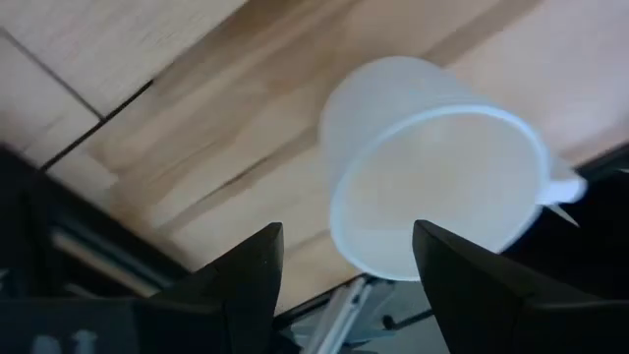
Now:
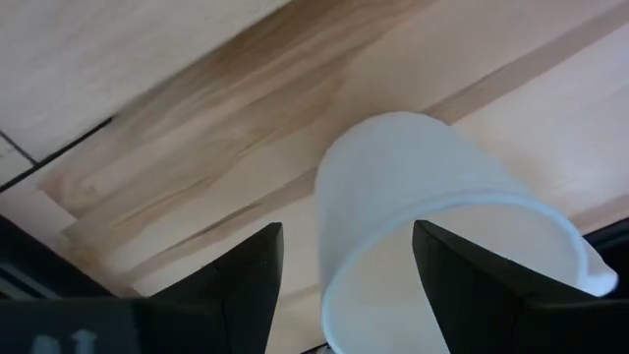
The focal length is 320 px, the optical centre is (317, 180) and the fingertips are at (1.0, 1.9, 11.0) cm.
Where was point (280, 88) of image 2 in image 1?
[286, 43]
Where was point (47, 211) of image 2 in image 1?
[94, 173]
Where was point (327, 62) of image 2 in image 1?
[329, 15]
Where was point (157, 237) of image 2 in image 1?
[188, 191]
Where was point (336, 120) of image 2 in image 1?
[337, 71]
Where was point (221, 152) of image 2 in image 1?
[238, 109]
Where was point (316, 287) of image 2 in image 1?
[326, 231]
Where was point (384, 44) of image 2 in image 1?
out of view
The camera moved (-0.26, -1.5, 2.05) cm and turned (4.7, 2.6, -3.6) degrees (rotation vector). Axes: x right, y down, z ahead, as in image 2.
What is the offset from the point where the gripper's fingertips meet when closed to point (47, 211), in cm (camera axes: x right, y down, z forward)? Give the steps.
Match in image 1: (94, 173)
Lens distortion: small, but the shift is too small to rely on once the turn is undone
Estimated depth: about 17.3 cm
Right of the camera: about -14.8 cm
Down from the camera: about 1.7 cm
Offset = (right, down, depth) - fingertips = (-14.8, 1.7, 17.3) - (1.0, 1.9, 11.0) = (-15.8, -0.2, 6.3) cm
Would closing now pinch that exact spot? no
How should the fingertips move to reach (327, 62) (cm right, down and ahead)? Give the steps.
Match in image 1: (329, 15)
Lens distortion: small
Corrected for the turn = (329, 15) rotated by (-4.7, -2.6, 3.6) degrees = (323, 48)
Shift in y = 48 - 62 = -14 px
Pixels from centre = 48 - 180 = -132 px
Depth = (focal length * move down - pixels from centre * move ahead) / shift = (320 * (-1.5) - (-132) * 2.05) / (-14) = (-480 - (-270.6)) / (-14) = -209.4 / (-14) = 15.0 cm
Right of the camera = (x - centre x) * depth / focal length = (327 - 317) * 15.0 / 320 = 0.5 cm
Down from the camera = (y - centre y) * depth / focal length = (62 - 180) * 15.0 / 320 = -5.5 cm
Offset = (right, down, depth) - fingertips = (0.5, -5.5, 15.0) - (1.0, 1.9, 11.0) = (-0.5, -7.4, 4.0) cm
Would closing now pinch that exact spot? no
